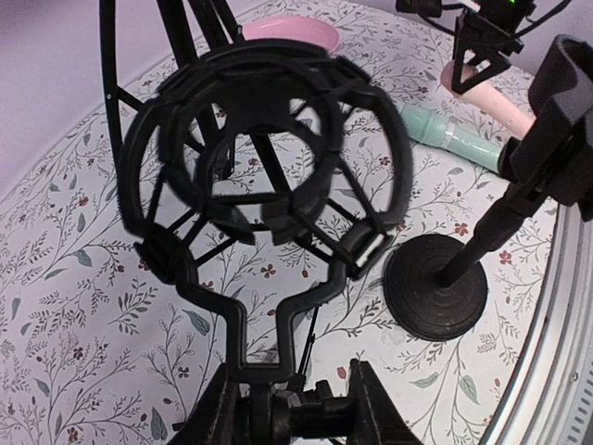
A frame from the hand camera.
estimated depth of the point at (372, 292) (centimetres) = 28.9
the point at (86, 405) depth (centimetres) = 23.3
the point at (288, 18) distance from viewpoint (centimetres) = 54.0
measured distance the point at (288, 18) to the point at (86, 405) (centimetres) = 69.1
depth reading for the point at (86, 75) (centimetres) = 43.5
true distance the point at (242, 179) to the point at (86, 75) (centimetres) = 37.5
